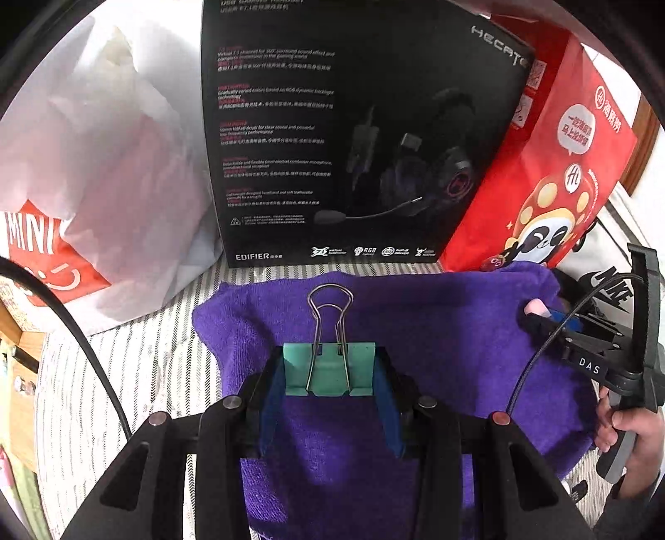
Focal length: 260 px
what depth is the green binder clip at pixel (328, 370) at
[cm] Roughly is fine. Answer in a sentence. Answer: The depth of the green binder clip at pixel (328, 370) is 11 centimeters.
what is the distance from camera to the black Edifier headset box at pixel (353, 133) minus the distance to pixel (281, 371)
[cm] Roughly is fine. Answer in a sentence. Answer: The depth of the black Edifier headset box at pixel (353, 133) exceeds that of pixel (281, 371) by 3 centimeters.
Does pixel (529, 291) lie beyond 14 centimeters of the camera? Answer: yes
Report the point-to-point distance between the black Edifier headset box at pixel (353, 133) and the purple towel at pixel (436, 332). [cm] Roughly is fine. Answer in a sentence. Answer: Measured in 3D, the distance from the black Edifier headset box at pixel (353, 133) to the purple towel at pixel (436, 332) is 16 centimeters.
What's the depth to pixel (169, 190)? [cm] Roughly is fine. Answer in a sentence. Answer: Looking through the camera, pixel (169, 190) is about 12 centimeters away.
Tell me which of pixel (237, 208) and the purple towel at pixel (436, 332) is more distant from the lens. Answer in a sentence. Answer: Between pixel (237, 208) and the purple towel at pixel (436, 332), the object deeper in the scene is the purple towel at pixel (436, 332).
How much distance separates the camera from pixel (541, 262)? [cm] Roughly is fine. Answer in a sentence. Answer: From the lens, pixel (541, 262) is about 24 centimeters away.
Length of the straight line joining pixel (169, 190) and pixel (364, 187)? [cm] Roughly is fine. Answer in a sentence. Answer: The Euclidean distance from pixel (169, 190) to pixel (364, 187) measures 13 centimeters.
